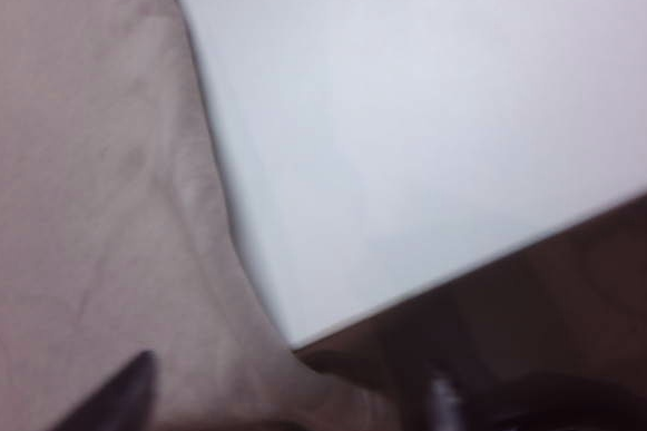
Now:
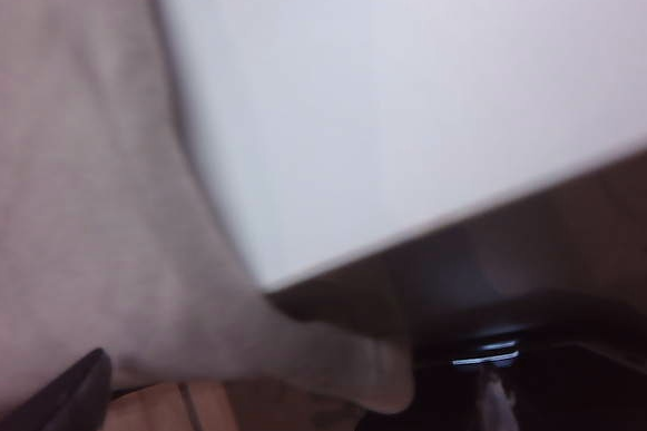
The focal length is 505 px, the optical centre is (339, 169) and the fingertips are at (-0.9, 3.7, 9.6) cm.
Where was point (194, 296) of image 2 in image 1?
[241, 353]
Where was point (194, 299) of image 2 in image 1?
[241, 355]
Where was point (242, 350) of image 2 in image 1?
[276, 393]
